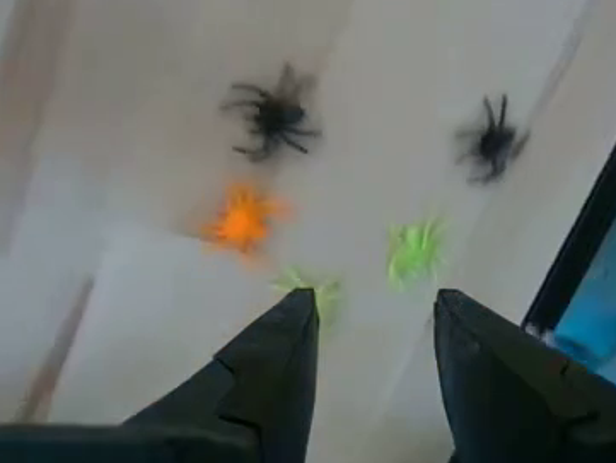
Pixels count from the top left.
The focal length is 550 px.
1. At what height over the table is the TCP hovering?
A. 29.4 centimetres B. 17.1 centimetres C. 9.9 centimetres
C.
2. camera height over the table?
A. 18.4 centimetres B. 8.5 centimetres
A.
